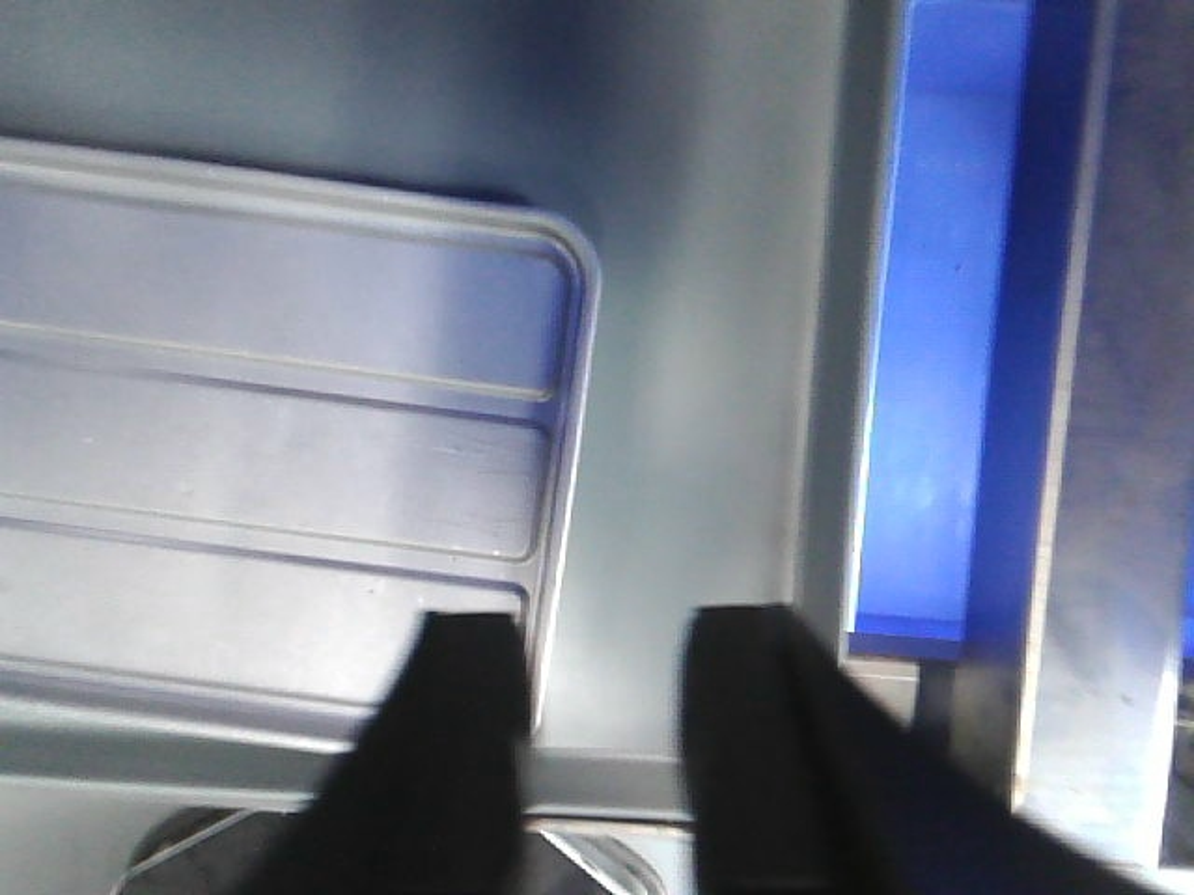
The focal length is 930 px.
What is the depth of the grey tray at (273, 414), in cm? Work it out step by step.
Actual span ≈ 13.4 cm
Edge pixels: (234, 722), (303, 180)
Span in pixels = √((303 - 234)² + (722 - 180)²) = 546 px
Distance = focal length × actual span / span in pixels = 930 × 13.4 / 546 = 22.8 cm
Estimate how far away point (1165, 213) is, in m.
0.221
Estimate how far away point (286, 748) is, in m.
0.230
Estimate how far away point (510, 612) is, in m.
0.220
